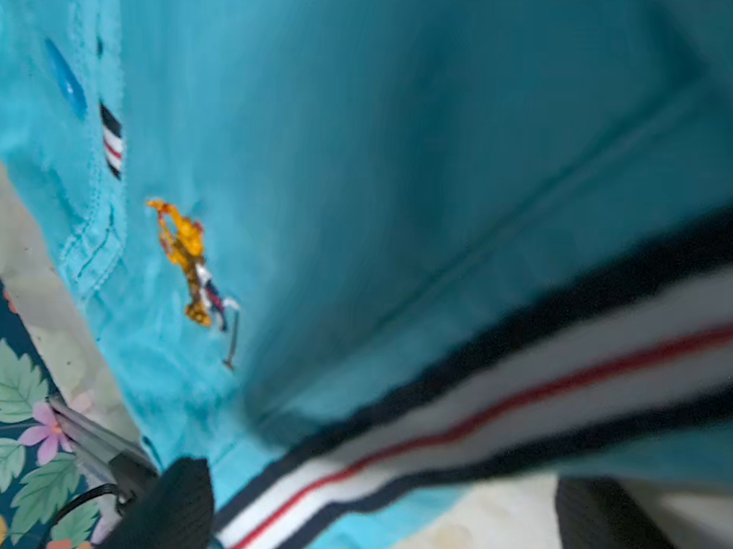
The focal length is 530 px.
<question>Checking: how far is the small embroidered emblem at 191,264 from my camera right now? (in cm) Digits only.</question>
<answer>13.2</answer>
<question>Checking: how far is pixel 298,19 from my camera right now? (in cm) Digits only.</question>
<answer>7.4</answer>
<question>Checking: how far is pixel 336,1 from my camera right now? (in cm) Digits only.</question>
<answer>6.8</answer>
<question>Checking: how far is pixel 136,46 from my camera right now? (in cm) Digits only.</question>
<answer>10.2</answer>
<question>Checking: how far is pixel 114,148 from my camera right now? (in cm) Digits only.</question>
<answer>13.0</answer>
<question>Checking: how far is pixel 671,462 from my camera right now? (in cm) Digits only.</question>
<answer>8.5</answer>
